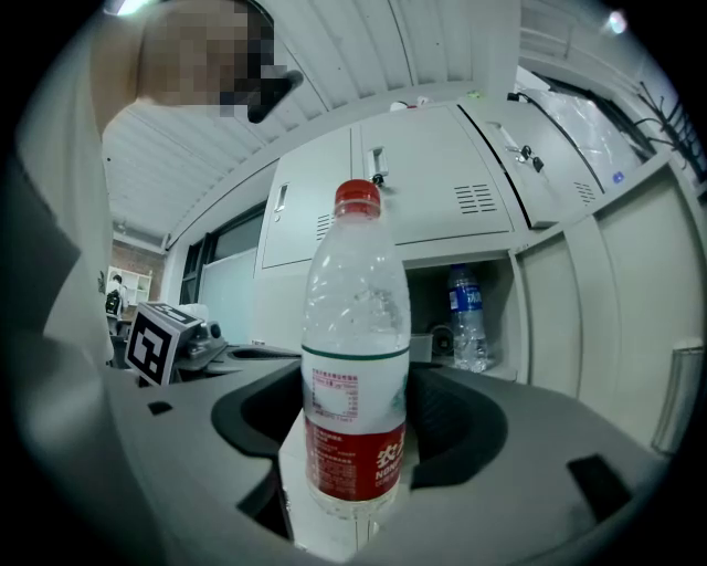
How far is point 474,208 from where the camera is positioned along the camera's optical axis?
0.24 meters

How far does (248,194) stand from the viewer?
1.63 metres

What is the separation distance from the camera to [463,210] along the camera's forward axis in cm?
24.7

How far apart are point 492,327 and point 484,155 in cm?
37.7

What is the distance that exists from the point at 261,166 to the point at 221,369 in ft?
6.30

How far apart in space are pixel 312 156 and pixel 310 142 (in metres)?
0.10

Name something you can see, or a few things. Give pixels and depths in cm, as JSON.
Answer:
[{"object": "blue-labelled bottle", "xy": [470, 318], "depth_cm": 27.3}]

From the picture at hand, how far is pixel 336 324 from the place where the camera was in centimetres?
7.0

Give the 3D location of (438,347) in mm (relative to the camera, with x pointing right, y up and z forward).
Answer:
(221, -173, 393)

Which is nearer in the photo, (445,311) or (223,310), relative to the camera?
(445,311)

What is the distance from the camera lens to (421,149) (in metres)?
0.30

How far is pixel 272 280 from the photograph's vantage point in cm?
37.1

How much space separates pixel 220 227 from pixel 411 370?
314.9 cm

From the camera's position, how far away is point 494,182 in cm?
22.9

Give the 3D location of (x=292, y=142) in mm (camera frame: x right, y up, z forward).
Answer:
(-559, 1270, 1201)

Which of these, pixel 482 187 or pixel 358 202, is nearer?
pixel 358 202

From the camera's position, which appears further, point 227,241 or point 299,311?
point 227,241

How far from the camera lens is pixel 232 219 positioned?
2026 millimetres
